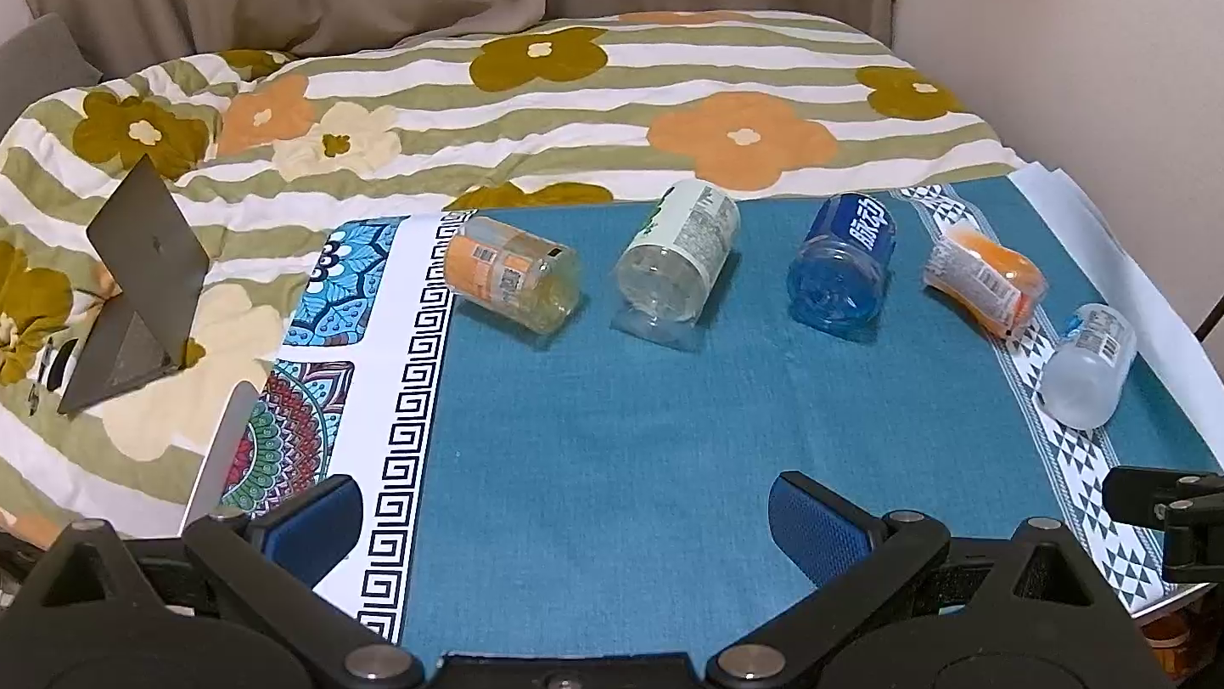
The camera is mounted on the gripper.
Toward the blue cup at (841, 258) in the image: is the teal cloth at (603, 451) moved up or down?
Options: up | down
up
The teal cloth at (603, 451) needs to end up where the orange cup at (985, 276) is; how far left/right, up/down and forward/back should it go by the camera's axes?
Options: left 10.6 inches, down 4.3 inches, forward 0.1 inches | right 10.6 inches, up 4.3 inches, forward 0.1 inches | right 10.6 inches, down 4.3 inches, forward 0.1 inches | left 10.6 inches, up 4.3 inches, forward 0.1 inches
right 10.6 inches, up 4.3 inches, forward 0.1 inches
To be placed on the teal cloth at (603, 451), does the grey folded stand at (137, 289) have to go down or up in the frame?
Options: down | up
down
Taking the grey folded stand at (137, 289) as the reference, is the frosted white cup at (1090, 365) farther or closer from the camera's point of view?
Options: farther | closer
closer
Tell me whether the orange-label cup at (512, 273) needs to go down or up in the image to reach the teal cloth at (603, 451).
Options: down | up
down
